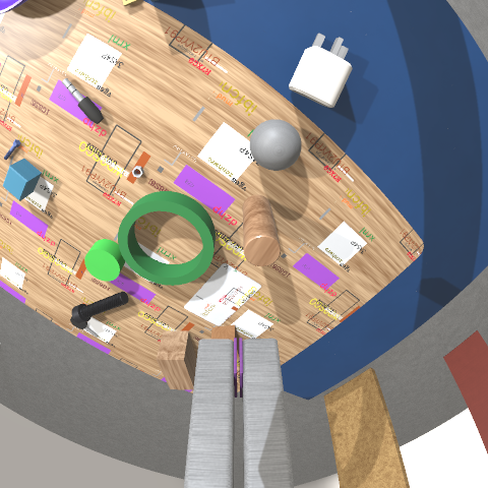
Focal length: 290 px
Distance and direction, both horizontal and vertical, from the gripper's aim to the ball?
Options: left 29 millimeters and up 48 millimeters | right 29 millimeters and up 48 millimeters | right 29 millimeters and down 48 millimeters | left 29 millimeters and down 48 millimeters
right 29 millimeters and up 48 millimeters

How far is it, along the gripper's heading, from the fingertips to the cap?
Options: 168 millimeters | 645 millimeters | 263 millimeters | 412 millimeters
168 millimeters

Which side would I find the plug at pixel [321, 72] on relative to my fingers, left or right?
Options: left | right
right

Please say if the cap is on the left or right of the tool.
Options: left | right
left

